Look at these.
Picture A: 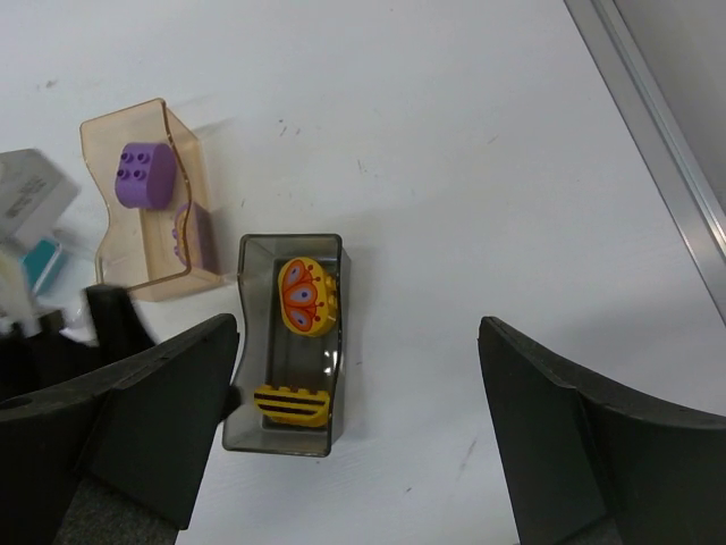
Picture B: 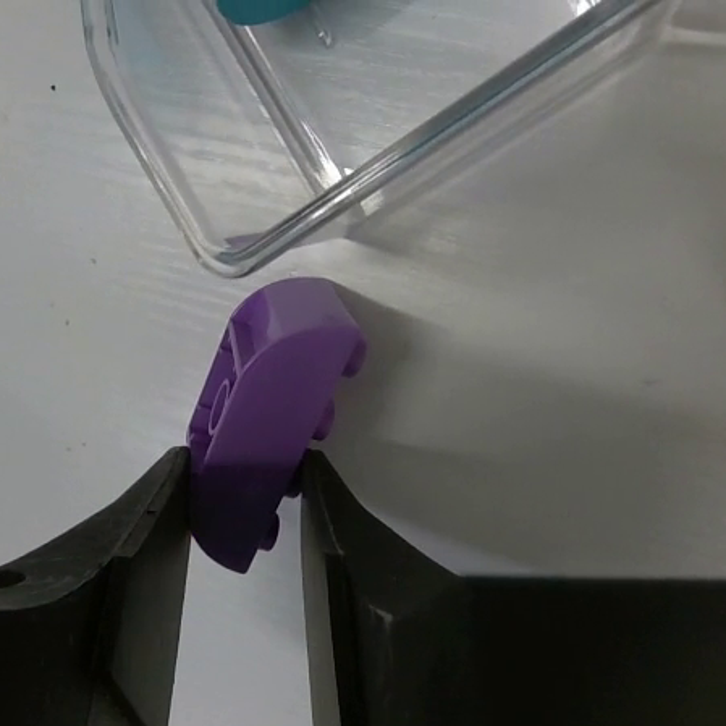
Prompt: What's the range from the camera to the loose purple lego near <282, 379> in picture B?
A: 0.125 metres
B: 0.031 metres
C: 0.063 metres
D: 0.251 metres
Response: A

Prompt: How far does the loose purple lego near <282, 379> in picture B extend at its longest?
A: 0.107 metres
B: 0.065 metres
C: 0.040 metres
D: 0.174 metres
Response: B

